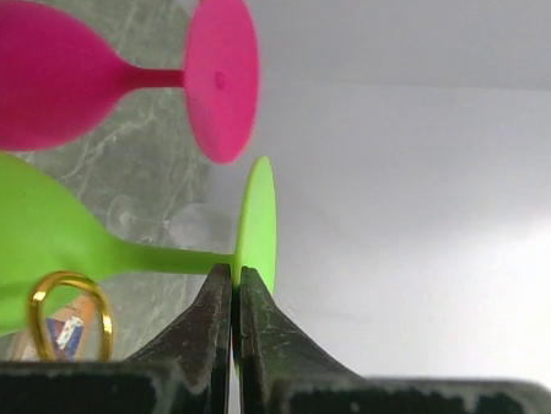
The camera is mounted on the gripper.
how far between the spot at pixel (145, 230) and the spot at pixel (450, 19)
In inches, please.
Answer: 21.6 inches
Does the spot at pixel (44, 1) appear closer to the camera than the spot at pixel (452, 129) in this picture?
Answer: Yes
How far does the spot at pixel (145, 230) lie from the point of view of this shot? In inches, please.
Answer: 29.7 inches
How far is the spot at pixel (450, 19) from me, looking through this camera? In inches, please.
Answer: 27.2 inches
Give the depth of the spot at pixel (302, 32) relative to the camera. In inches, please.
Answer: 31.2 inches
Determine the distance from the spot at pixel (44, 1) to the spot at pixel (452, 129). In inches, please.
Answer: 28.3 inches
